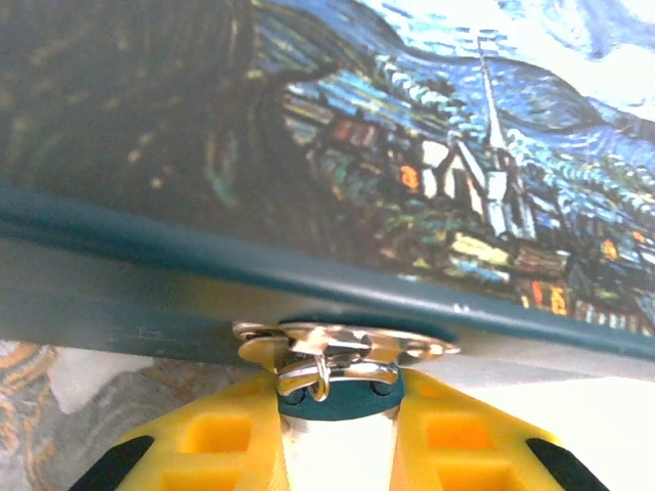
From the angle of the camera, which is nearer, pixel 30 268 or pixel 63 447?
pixel 30 268

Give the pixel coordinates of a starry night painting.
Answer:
[409,134]

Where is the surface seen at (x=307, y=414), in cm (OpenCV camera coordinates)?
(-0.4, 3.0, 7.2)

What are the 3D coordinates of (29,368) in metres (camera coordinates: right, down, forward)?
(-0.070, 0.028, 0.091)

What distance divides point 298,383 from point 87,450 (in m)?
0.060

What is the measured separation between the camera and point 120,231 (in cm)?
4.6

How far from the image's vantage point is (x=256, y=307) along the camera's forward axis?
0.058 m

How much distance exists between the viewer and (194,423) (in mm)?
66

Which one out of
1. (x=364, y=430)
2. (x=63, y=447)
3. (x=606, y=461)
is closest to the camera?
(x=364, y=430)

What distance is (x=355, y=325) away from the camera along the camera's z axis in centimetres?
6.3

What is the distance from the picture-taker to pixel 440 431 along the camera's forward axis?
6.9cm

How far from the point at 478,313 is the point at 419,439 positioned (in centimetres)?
2.2

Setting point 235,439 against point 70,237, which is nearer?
point 70,237

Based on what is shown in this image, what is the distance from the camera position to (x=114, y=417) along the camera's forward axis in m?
0.096

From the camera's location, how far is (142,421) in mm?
98

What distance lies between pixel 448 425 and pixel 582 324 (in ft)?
0.096

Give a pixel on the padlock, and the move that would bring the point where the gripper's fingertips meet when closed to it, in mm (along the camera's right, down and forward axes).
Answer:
(343, 408), offset (1, -6, -20)

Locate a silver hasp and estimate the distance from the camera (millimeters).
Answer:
(348, 343), 66 millimeters

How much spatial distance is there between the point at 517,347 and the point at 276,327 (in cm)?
4.1

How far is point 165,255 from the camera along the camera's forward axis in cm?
4.8
